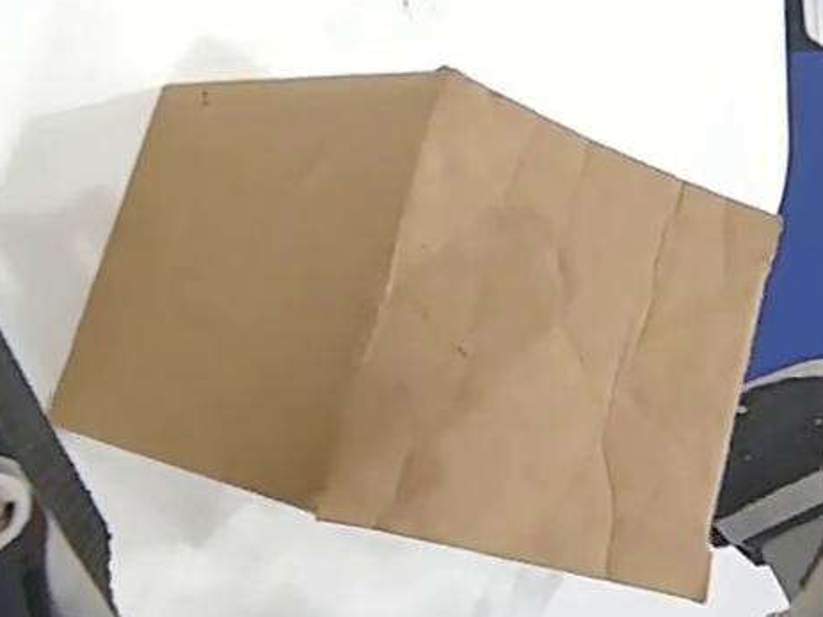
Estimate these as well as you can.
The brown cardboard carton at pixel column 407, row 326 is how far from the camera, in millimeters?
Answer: 145 millimeters
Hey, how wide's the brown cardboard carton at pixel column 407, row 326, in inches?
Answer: 3.1 inches
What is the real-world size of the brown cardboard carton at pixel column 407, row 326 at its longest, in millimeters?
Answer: 152 millimeters
